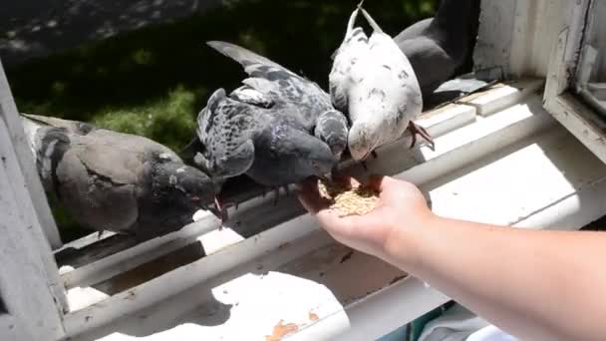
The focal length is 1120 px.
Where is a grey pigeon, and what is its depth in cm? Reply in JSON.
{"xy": [116, 176], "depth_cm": 121.1}
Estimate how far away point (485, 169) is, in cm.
130.3
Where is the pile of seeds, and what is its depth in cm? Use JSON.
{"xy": [349, 198], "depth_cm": 120.2}
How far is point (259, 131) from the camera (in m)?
1.26
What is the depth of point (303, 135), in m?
1.25
